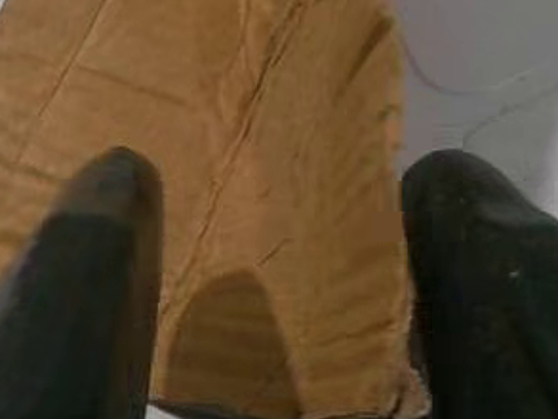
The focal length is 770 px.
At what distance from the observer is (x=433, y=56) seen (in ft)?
0.468

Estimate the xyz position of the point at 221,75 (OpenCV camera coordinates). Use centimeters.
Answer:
(-1.1, -2.5, 14.0)

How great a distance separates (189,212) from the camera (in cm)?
12.7

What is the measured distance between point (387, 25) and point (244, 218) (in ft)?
0.145

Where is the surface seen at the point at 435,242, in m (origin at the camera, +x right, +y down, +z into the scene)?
(0.017, 0.003, 0.087)

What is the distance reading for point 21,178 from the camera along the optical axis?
0.126 metres

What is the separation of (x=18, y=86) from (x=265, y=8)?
49mm

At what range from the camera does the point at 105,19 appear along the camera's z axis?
13.9 centimetres

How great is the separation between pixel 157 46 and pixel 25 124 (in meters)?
0.027

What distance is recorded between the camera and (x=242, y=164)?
0.131 m

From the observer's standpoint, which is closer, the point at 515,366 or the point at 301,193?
the point at 515,366

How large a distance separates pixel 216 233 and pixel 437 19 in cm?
6.1

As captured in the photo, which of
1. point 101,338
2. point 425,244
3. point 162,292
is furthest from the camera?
point 162,292

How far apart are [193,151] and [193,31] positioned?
0.082 ft

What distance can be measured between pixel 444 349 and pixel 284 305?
30mm

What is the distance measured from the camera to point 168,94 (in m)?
0.135

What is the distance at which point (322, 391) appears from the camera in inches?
4.06

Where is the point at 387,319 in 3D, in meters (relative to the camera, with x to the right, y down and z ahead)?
(0.011, 0.011, 0.085)

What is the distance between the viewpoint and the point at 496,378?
0.071 meters

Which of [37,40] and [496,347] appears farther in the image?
[37,40]

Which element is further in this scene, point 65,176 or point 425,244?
point 65,176

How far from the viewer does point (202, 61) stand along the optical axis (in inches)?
5.49

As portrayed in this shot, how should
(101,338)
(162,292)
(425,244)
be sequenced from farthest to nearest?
(162,292) > (425,244) > (101,338)
